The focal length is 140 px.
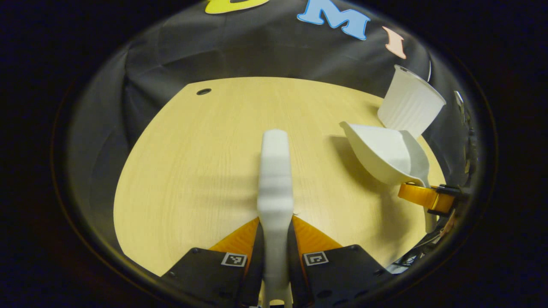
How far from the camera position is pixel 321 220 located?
17.7 centimetres

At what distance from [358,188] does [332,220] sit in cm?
9.0

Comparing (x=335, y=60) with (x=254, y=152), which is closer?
(x=254, y=152)

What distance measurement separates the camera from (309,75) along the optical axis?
0.540 m

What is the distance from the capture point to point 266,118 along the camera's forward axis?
323 millimetres

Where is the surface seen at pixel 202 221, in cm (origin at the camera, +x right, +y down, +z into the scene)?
(-10.6, 11.1, 16.4)

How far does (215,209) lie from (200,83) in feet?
2.043

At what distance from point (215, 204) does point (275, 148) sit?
13.4cm

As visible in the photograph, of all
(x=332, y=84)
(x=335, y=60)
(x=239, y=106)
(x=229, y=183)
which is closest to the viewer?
(x=229, y=183)

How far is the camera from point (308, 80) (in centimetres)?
56.2

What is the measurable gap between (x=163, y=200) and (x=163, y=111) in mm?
374

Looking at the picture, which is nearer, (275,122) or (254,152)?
(254,152)

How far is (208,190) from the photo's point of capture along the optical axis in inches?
7.81

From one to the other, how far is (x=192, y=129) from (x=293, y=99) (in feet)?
1.029

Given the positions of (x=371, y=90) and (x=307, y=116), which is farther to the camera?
(x=371, y=90)

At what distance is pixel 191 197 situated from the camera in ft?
0.610

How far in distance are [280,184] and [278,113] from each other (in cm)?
26.5

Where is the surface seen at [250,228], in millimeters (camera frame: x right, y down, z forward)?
(-23, 81, 118)

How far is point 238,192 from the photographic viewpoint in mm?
201

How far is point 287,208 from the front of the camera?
0.117 meters

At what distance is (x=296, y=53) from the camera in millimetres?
444

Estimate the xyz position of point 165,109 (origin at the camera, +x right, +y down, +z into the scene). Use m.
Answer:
(-0.395, -0.195, 0.355)

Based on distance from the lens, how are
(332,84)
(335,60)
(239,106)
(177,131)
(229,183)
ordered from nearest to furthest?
(229,183) → (177,131) → (239,106) → (335,60) → (332,84)
